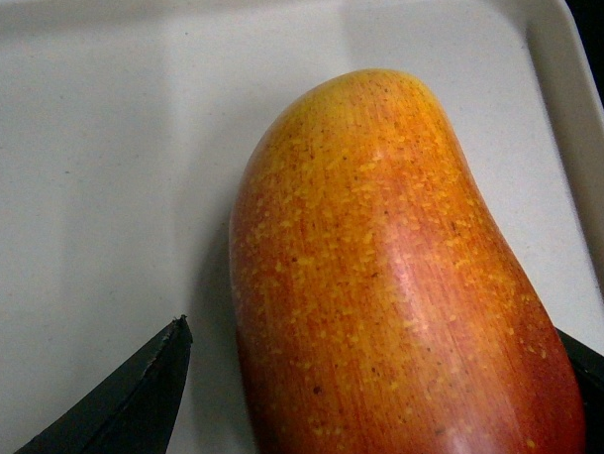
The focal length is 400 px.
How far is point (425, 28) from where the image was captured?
0.131 metres

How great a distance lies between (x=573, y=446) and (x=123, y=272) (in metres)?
0.110

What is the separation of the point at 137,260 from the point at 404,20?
113mm

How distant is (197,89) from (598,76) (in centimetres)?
12.1

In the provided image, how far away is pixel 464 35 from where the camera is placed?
130 millimetres

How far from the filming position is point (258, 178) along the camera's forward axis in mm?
77

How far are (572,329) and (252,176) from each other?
90mm

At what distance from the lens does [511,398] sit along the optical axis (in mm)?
58

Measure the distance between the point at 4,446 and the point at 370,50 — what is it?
6.01 inches

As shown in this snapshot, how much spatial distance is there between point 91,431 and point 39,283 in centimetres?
6.4

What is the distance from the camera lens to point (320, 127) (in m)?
0.073

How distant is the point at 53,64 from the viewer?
125 millimetres

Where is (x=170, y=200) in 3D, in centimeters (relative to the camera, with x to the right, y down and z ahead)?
(-3.9, -0.8, 11.8)

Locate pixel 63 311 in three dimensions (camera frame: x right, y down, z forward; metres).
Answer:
(-0.066, 0.024, 0.110)

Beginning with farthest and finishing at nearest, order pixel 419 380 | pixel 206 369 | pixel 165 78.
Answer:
pixel 165 78, pixel 206 369, pixel 419 380

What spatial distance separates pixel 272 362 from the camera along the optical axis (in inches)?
2.60

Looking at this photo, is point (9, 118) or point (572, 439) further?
point (9, 118)

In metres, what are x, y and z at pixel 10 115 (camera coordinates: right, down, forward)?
(-0.087, -0.033, 0.122)

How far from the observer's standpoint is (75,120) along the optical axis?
4.83 inches

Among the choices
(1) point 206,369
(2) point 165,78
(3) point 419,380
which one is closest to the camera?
(3) point 419,380

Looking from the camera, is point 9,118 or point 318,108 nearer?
point 318,108

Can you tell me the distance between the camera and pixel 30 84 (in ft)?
0.407
